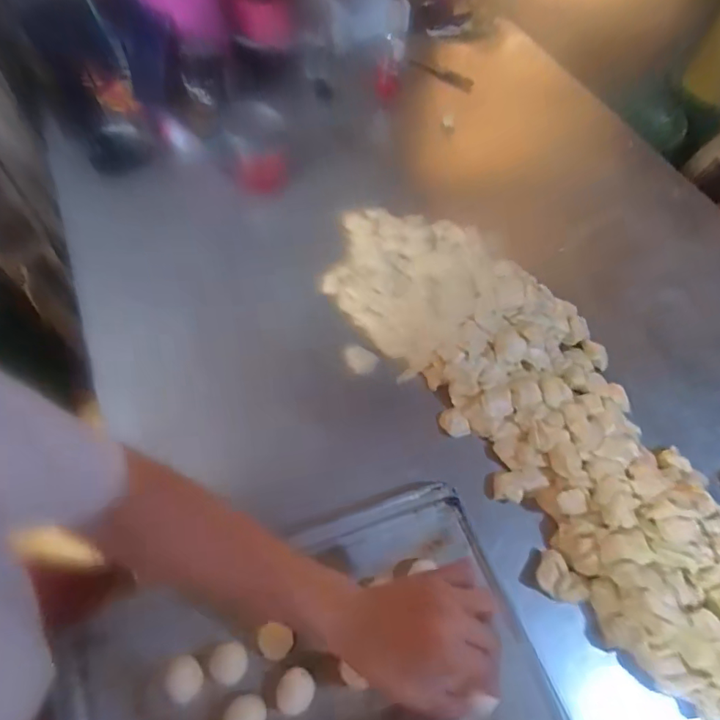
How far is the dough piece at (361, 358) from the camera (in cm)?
69.7
